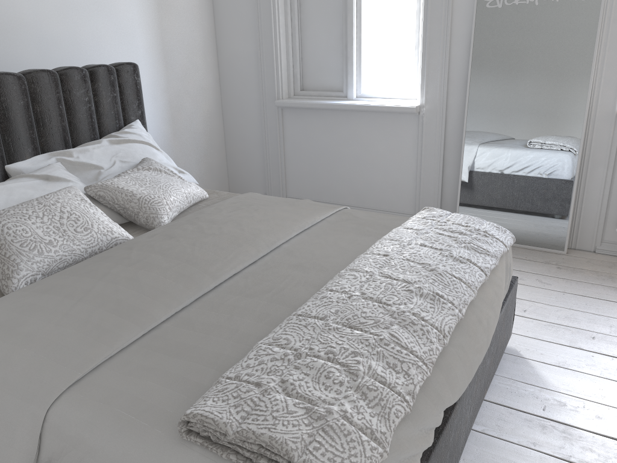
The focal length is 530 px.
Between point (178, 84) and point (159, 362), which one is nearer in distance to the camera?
point (159, 362)

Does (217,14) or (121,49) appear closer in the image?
(121,49)

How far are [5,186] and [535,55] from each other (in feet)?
9.04

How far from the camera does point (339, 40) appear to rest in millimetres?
3773

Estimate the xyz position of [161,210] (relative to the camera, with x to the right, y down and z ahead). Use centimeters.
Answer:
(-61, -8, 222)

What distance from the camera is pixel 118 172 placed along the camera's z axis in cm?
255

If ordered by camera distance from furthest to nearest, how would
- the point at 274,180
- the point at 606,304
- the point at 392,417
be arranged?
the point at 274,180 > the point at 606,304 > the point at 392,417

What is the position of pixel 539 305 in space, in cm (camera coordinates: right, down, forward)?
(112, 37, 260)

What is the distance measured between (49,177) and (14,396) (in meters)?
1.27

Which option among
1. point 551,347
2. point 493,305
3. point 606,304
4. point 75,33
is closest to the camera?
point 493,305

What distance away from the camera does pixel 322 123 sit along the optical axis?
3881 mm

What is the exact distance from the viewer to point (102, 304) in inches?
59.0

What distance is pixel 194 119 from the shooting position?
404 centimetres

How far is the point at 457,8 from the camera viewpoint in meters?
3.17

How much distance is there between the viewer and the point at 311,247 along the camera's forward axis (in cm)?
193

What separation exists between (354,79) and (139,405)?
3.01 meters

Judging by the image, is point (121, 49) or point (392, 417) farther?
point (121, 49)

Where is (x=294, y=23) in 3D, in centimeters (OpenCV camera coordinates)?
(-10, -148, 384)

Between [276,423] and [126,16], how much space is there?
312cm

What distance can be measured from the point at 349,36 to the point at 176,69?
4.10 feet

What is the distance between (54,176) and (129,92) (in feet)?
2.58

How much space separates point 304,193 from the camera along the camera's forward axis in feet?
13.6

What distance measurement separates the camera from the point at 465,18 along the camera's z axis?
3166 mm
